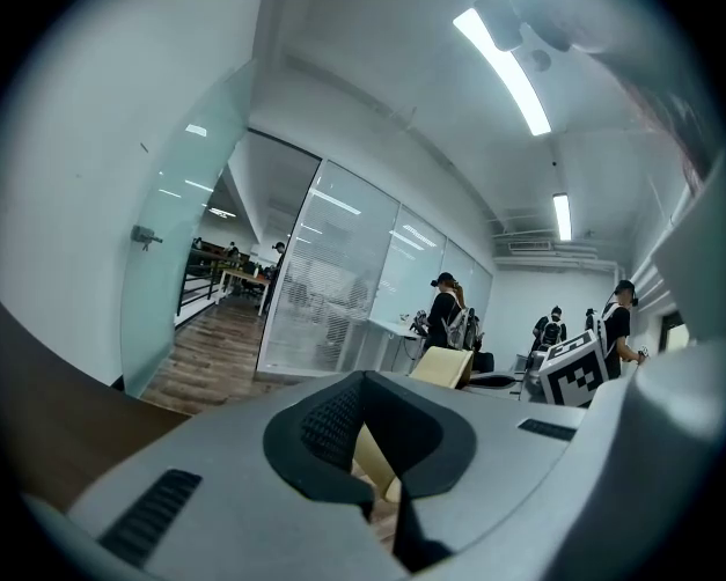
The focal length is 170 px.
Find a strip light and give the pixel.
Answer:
[506,68]

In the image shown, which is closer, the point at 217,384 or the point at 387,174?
the point at 217,384

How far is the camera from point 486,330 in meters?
4.307

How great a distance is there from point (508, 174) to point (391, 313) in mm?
3239

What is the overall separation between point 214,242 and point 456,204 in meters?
6.130

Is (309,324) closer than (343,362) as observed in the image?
Yes

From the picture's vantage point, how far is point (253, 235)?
4.366 meters

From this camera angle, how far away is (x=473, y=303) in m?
3.845

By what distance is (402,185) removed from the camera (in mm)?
2453

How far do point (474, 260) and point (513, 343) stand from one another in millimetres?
2551

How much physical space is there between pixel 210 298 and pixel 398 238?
427.4 centimetres

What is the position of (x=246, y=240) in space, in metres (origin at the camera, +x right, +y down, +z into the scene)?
(-3.324, -1.426, 4.360)

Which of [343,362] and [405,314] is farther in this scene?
[405,314]

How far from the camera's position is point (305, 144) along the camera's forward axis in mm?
1697

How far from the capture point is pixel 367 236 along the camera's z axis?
7.377ft

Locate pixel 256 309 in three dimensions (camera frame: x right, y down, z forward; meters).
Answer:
(-2.895, 0.525, 4.347)

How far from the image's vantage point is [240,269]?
4.298m

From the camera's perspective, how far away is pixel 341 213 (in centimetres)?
203.0
